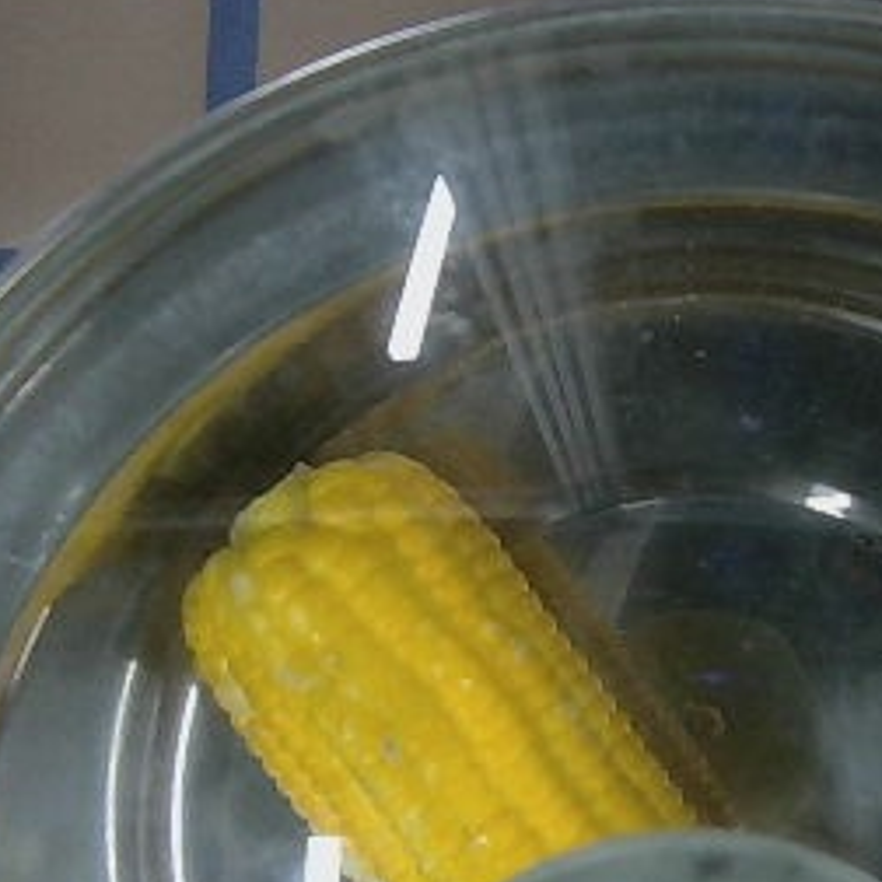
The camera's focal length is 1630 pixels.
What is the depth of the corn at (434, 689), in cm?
25.6
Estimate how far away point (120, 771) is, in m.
0.25
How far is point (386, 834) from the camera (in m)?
0.25
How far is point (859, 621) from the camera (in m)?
0.29
